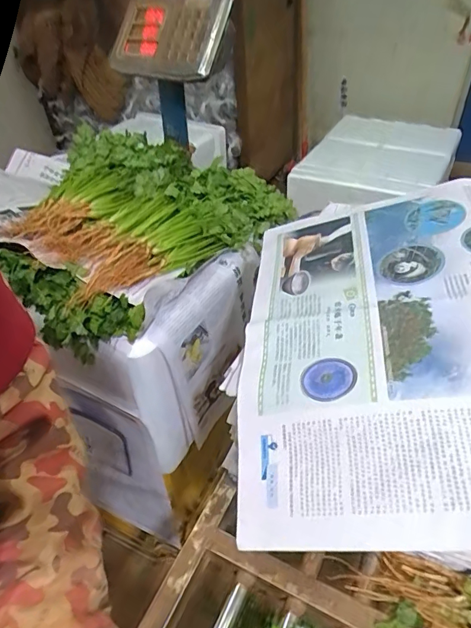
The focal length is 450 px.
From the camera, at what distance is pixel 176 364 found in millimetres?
614

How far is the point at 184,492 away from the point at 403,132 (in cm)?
197.4

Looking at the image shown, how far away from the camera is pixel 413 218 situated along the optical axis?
498mm

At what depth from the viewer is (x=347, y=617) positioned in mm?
447

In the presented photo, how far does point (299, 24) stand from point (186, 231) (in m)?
2.215

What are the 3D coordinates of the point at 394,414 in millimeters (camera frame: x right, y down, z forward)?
(115, 73, 328)

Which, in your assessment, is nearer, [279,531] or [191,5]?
[279,531]

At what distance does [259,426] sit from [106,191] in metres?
0.537

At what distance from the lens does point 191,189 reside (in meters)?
0.745

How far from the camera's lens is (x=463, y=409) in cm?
31.3

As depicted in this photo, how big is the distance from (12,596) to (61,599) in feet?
0.108

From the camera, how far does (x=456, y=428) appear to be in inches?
12.12

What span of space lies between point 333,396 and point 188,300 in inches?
12.55

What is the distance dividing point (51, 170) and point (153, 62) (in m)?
0.320

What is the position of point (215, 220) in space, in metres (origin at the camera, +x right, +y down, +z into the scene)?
(-0.032, -0.148, 0.720)

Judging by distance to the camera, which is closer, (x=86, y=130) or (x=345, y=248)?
(x=345, y=248)

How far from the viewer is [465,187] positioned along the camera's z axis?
1.673 ft

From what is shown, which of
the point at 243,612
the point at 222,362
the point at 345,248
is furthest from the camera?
the point at 243,612

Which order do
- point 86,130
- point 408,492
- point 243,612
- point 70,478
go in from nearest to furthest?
point 408,492, point 70,478, point 86,130, point 243,612

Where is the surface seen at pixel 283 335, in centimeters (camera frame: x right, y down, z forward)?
(4.5, 2.0, 42.3)

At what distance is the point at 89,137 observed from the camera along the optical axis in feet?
2.842

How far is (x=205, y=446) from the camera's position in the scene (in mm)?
1144
